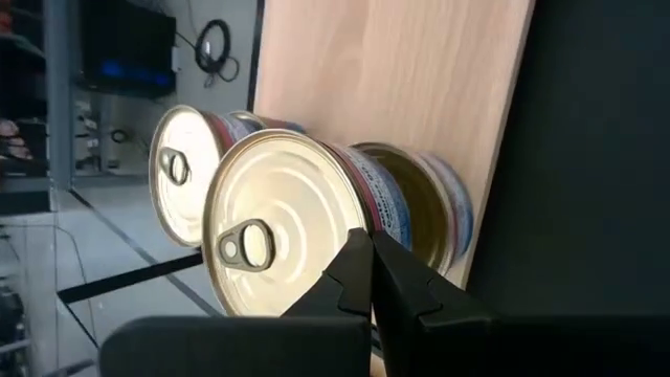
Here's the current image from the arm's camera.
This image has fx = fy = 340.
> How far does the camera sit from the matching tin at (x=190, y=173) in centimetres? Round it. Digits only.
21
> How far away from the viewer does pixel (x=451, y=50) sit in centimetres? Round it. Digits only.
19
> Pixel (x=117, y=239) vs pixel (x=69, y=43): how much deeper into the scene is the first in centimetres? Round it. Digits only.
110
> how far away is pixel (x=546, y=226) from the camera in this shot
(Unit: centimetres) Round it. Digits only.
20
